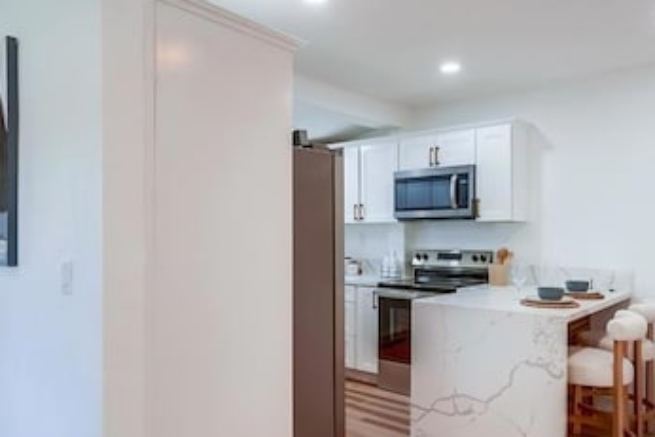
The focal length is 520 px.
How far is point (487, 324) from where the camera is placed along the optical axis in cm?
282

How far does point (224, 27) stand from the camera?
2249 millimetres

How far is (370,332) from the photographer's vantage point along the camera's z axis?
4.78 meters

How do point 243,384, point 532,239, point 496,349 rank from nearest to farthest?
point 243,384
point 496,349
point 532,239

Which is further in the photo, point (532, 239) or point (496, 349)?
point (532, 239)

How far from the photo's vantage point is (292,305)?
8.42 feet

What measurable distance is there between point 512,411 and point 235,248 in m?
1.73

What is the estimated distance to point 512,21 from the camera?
9.84ft

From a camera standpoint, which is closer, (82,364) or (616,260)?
(82,364)

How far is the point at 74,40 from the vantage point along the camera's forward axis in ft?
6.54

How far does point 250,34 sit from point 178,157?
68cm

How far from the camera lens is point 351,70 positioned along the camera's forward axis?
13.2 ft

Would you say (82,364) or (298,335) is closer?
(82,364)

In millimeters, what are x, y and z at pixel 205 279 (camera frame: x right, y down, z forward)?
(-492, 250, 2154)

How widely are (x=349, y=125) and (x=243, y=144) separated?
3196 mm

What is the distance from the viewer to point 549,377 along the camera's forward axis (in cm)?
258

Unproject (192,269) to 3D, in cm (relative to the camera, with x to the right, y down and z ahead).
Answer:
(-53, 21, 211)

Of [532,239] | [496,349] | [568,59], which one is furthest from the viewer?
[532,239]

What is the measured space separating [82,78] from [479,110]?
3.60 metres

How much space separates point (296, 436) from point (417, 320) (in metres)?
1.02

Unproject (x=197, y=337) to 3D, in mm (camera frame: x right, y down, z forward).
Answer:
(-515, 483, 2121)

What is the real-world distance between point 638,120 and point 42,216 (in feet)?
12.7

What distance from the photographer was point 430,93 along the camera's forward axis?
15.3 ft
